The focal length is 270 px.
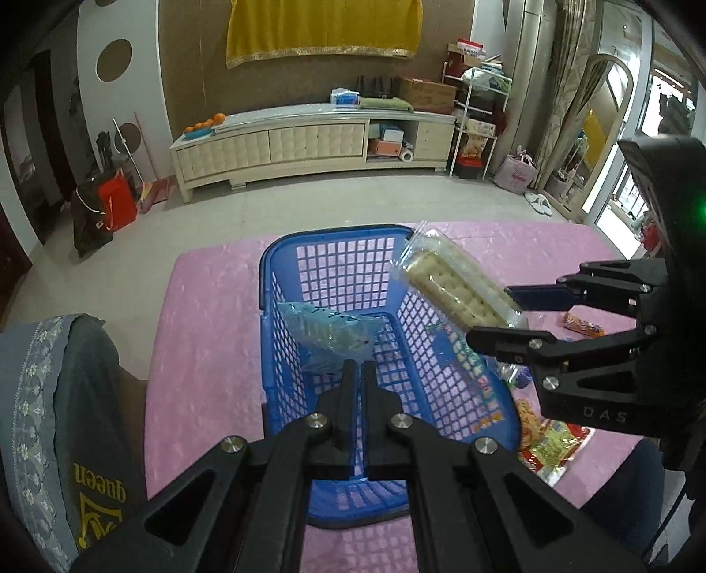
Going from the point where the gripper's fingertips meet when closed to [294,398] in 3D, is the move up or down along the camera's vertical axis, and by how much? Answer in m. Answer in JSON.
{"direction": "down", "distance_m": 0.062}

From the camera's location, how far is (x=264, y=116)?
1.153 meters

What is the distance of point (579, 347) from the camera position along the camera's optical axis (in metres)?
0.087

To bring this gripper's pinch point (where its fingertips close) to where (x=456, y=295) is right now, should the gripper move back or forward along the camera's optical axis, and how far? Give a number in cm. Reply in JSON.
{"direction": "forward", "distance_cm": 2.2}

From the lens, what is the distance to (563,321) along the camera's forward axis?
0.369 meters

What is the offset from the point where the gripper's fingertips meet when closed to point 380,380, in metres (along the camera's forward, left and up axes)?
(0.177, -0.027, -0.064)

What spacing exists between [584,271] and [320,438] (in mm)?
187

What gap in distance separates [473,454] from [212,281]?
42.6cm

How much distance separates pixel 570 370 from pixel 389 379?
9.36 inches

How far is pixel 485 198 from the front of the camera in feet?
4.951

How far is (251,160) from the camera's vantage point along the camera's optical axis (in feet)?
4.175

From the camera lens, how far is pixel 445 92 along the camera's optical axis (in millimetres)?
1240

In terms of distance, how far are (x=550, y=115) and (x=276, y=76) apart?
187.8 cm

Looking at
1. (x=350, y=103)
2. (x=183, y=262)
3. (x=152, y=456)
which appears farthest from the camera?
(x=350, y=103)

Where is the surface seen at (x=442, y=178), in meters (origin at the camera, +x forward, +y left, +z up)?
(1.606, -0.558, 0.782)

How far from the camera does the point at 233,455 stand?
2.36 inches

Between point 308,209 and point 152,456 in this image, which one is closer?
point 152,456

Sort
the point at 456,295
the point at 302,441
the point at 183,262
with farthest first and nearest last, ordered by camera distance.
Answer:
the point at 183,262 → the point at 456,295 → the point at 302,441

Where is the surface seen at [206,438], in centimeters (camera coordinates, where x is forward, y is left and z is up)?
(24.0, 17.2, -16.1)

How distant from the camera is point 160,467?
0.667 feet

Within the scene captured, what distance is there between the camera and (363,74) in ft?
4.226

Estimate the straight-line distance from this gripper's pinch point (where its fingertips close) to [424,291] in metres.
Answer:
0.060

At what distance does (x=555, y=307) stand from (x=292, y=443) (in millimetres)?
165

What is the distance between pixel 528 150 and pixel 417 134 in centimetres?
95.0

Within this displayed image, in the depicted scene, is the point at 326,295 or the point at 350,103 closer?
the point at 326,295

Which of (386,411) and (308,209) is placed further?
(308,209)

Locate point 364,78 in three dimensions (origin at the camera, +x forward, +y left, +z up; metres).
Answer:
(1.307, -0.038, 1.389)
